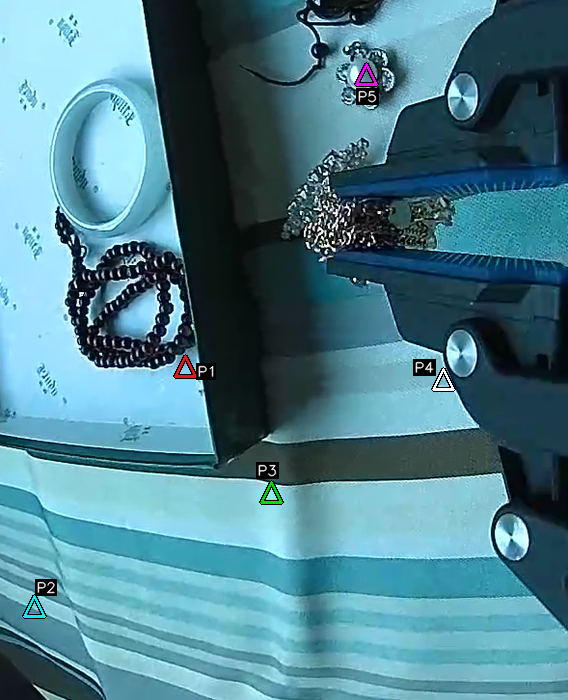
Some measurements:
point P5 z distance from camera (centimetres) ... 17.6
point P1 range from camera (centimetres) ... 24.4
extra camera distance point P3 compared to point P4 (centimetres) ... 4.2
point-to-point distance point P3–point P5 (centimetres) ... 16.0
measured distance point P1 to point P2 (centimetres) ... 28.1
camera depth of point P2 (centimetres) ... 39.2
